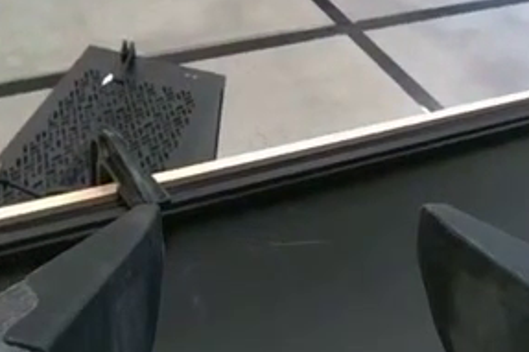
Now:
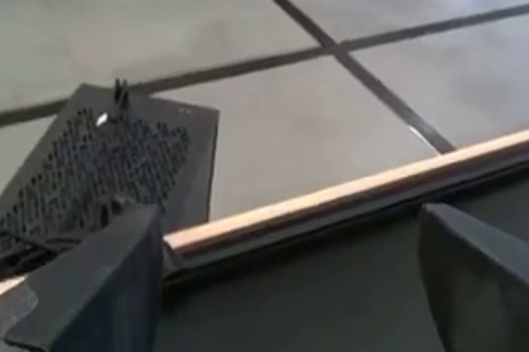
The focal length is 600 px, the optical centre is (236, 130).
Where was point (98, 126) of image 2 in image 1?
[104, 86]
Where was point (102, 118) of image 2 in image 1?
[108, 78]
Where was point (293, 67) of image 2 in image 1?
[306, 44]
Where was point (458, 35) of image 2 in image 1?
[476, 18]
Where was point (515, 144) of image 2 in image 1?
[513, 102]
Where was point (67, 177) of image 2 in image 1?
[71, 134]
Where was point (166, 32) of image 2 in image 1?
[181, 6]
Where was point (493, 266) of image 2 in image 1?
on the gripper
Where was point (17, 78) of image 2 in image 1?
[31, 47]
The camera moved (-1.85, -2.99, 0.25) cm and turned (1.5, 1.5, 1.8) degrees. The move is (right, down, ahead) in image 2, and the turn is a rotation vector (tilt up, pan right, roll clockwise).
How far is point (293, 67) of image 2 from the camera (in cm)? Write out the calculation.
Match in image 1: (306, 44)
Lens distortion: small
With the camera's turn undone = (306, 44) rotated by (-1.5, -1.5, -1.8) degrees = (287, 58)
Shift in y = 58 - 67 = -9 px, too small to triangulate
Depth by eye ≈ 226.1 cm
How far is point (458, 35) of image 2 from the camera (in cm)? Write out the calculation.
Match in image 1: (476, 18)
Lens distortion: small
With the camera's turn undone = (476, 18) rotated by (-1.5, -1.5, -1.8) degrees = (454, 28)
Shift in y = 28 - 35 = -7 px, too small to triangulate
Depth by eye ≈ 258.9 cm
